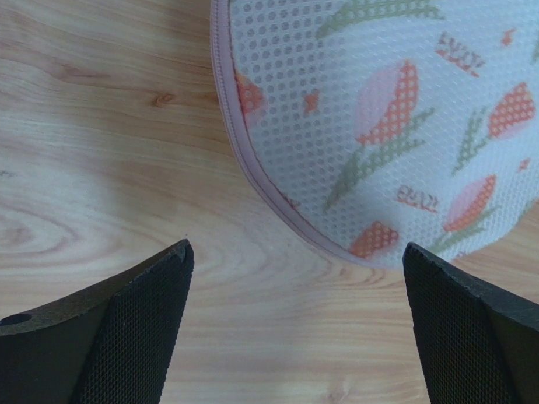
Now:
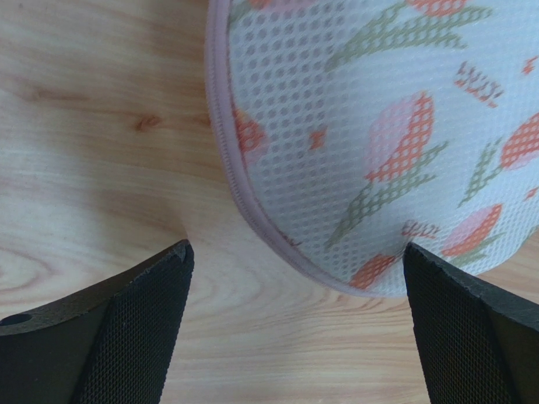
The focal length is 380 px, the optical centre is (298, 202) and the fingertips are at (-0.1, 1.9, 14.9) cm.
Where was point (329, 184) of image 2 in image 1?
[323, 146]
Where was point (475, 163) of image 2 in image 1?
[463, 131]
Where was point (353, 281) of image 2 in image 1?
[353, 249]
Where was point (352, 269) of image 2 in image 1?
[350, 235]
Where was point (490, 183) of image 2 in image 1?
[481, 153]
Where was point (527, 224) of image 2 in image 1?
[522, 198]
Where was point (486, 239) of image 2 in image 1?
[483, 213]
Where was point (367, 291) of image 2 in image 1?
[368, 260]
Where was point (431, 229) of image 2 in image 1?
[429, 201]
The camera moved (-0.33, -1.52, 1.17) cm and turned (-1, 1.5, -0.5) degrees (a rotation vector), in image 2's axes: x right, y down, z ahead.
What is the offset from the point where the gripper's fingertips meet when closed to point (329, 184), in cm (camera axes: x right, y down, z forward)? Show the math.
In image 1: (323, 146)
Lens distortion: small
Corrected for the turn = (323, 146) rotated by (1, -1.5, 0.5) degrees = (314, 139)
Parallax in y = 139 - 184 = -45 px
Pixels from centre = 139 - 202 = -63 px
Depth = (focal length · move down - pixels from centre · move ahead) / parallax = (380 · (-1.52) - (-63) · 1.17) / (-45) = (-577.6 - (-73.71)) / (-45) = -503.89 / (-45) = 11.2 cm
Right of the camera = (x - centre x) · depth / focal length = (329 - 298) · 11.2 / 380 = 0.9 cm
Down from the camera = (y - centre y) · depth / focal length = (184 - 202) · 11.2 / 380 = -0.5 cm
Offset = (right, down, depth) - fingertips = (0.9, -0.5, 11.2) - (-0.1, 1.9, 14.9) = (1.0, -2.4, -3.7) cm
Is that point where the fingertips would close? no
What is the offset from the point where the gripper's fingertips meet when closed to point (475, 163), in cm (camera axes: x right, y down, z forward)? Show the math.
In image 1: (463, 131)
Lens distortion: small
Corrected for the turn = (463, 131) rotated by (1, -1.5, 0.5) degrees = (452, 126)
Parallax in y = 126 - 163 = -37 px
Pixels from centre = 126 - 202 = -76 px
Depth = (focal length · move down - pixels from centre · move ahead) / parallax = (380 · (-1.52) - (-76) · 1.17) / (-37) = (-577.6 - (-88.92)) / (-37) = -488.68 / (-37) = 13.2 cm
Right of the camera = (x - centre x) · depth / focal length = (475 - 298) · 13.2 / 380 = 6.1 cm
Down from the camera = (y - centre y) · depth / focal length = (163 - 202) · 13.2 / 380 = -1.4 cm
Offset = (right, down, depth) - fingertips = (6.1, -1.4, 13.2) - (-0.1, 1.9, 14.9) = (6.2, -3.3, -1.7) cm
Is that point where the fingertips would close? no
